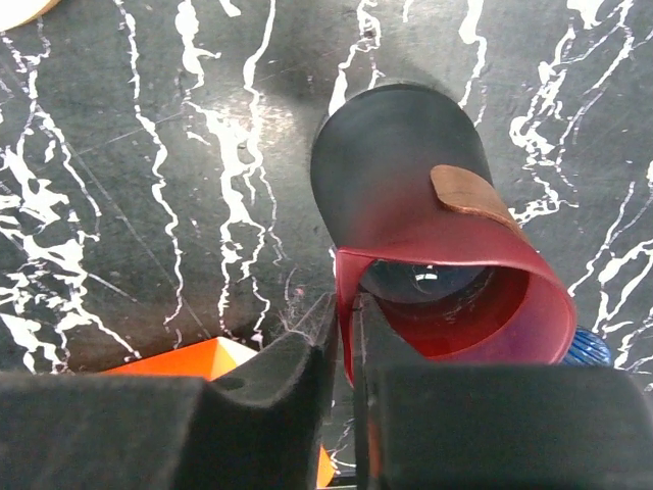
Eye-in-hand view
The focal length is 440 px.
Input: Where along the depth axis is the dark cup at (423, 204), counting from the camera?
Output: 14.7 centimetres
Input: Say the depth of pixel (243, 157).
Output: 23.3 centimetres
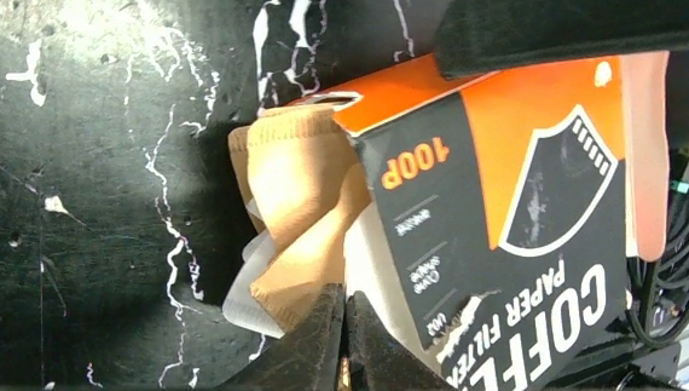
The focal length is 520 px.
Input: Where along the depth axis is the filter at (299, 200), counting from the camera?
Output: 14.9 centimetres
Input: Say the depth of the black table at (30, 125).
Output: 14.0 centimetres
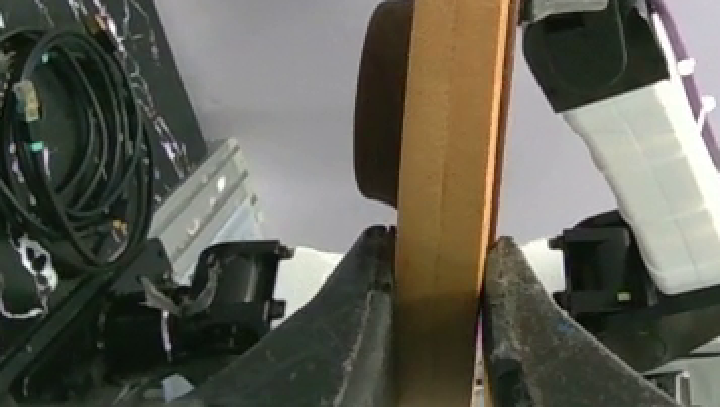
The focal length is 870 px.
Input: Where along the depth axis is pixel (194, 97), counting from the camera?
Output: 87.6 centimetres
Input: Say the depth of pixel (238, 170).
Output: 91.3 centimetres
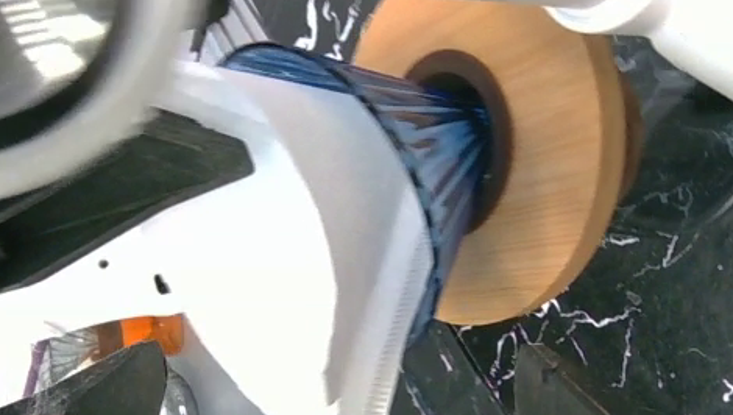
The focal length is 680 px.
Input: Where along the depth axis is pixel (80, 364), counting from the camera?
Output: 78.6 centimetres
Input: Say the depth of pixel (520, 241).
Output: 20.2 centimetres
